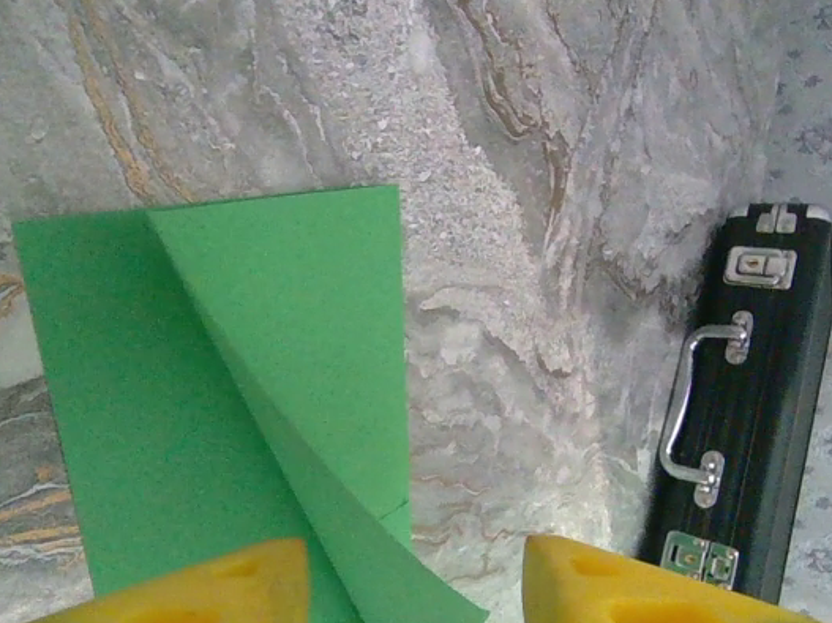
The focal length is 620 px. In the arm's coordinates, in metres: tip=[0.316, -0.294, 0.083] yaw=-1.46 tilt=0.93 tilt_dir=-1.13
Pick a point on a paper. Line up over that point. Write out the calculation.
Paper: pixel (239, 417)
Spot straight below the gripper: (178, 468)
Error right in the image ≈ 0.015 m
Error up in the image ≈ 0.008 m
Image right, in the arm's axes = (cos(yaw), sin(yaw)) = (cos(-1.46), sin(-1.46)) = (0.111, -0.994)
Image up, in the arm's axes = (-sin(yaw), cos(yaw)) = (0.994, 0.111)
Move = error right * image right + error up * image up = 0.015 * (0.111, -0.994) + 0.008 * (0.994, 0.111) = (0.010, -0.014) m
Target = tip + move = (0.316, -0.294) + (0.010, -0.014) = (0.326, -0.308) m
Distance to move = sqrt(0.010^2 + (-0.014)^2) = 0.017 m
Lined up already (within 0.02 m)? 0.017 < 0.02, so yes
